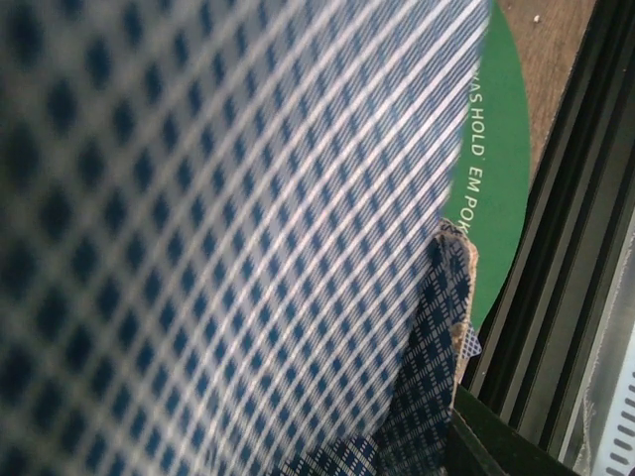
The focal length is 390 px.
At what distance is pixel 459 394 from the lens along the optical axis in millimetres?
66

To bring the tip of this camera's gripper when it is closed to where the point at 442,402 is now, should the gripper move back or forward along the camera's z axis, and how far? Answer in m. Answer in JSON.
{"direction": "back", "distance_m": 0.033}

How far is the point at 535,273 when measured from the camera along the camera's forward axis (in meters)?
0.31

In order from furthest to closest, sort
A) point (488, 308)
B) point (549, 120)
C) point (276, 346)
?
point (549, 120) > point (488, 308) > point (276, 346)

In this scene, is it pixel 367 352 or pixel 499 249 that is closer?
pixel 367 352

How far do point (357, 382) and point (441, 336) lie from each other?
17 millimetres

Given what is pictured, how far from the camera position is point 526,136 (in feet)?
1.02

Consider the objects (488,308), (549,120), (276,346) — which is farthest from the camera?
(549,120)

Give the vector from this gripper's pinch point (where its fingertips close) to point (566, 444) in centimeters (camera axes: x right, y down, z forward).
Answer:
(18.3, 11.8, 19.3)

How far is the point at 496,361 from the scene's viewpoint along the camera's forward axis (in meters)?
0.29

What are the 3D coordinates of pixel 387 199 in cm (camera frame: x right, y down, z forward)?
(1.1, -0.7, 6.3)

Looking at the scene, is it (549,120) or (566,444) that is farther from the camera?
(549,120)

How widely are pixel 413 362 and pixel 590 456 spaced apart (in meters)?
0.33

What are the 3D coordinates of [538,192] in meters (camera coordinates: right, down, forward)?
(0.177, -0.040, 0.314)

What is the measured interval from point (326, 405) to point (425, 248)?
1.28 inches

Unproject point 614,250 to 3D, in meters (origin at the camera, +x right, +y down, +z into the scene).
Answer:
(0.242, 0.007, 0.318)

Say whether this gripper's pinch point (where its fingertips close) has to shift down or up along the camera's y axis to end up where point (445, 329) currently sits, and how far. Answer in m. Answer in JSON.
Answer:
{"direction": "up", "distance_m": 0.021}

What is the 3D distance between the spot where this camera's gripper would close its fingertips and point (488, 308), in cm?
22.9

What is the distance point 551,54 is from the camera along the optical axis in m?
0.33

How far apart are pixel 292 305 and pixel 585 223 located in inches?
13.35

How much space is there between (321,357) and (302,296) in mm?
12

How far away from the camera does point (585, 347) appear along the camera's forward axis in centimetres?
30.2

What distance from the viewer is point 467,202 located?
0.959ft

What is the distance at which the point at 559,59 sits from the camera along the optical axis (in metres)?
0.33

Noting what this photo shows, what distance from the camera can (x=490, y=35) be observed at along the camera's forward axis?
31.3cm

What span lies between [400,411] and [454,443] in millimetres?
11
